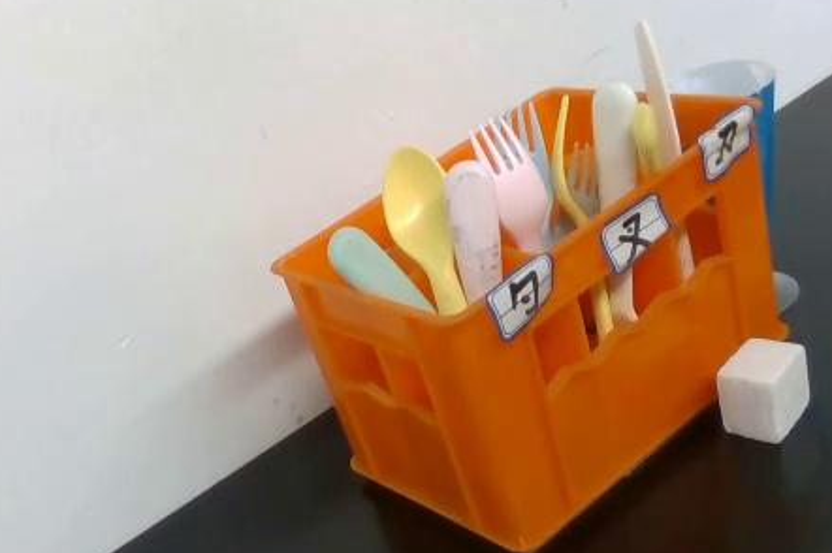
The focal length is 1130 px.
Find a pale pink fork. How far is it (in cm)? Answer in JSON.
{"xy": [516, 177], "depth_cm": 52.8}
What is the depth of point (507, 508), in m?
0.509
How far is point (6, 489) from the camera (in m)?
0.604
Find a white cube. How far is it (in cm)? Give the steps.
Position in the image: (763, 377)
Opposite edges: (763, 341), (763, 441)
Apparent size = 441 − 341 = 100 px
Actual size ≈ 4.7 cm
Distance from the camera = focal length × actual size / apparent size = 1130 × 4.7 / 100 = 53.1 cm
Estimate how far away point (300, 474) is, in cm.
64.5
